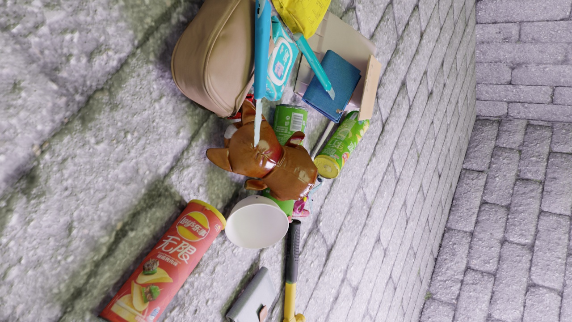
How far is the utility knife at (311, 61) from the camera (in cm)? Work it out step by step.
Edges: (295, 33), (334, 98)
Actual span across the line of sight ≈ 16.0 cm
Span in pixels = √((334 - 295)² + (98 - 33)²) = 76 px
Focal length ≈ 410 px
Distance = focal length × actual span / span in pixels = 410 × 16.0 / 76 = 86.3 cm
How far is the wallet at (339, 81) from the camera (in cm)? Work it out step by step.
Edges: (346, 60), (318, 111)
Actual span across the line of sight ≈ 13.1 cm
Span in pixels = √((346 - 318)² + (111 - 60)²) = 58 px
Distance = focal length × actual span / span in pixels = 410 × 13.1 / 58 = 92.6 cm
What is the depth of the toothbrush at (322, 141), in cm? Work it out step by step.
Edges: (333, 121), (311, 157)
Actual span across the line of sight ≈ 10.6 cm
Span in pixels = √((333 - 311)² + (157 - 121)²) = 42 px
Distance = focal length × actual span / span in pixels = 410 × 10.6 / 42 = 103.5 cm
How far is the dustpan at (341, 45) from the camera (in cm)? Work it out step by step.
Edges: (332, 13), (300, 96)
Actual span across the line of sight ≈ 22.2 cm
Span in pixels = √((332 - 300)² + (96 - 13)²) = 89 px
Distance = focal length × actual span / span in pixels = 410 × 22.2 / 89 = 102.3 cm
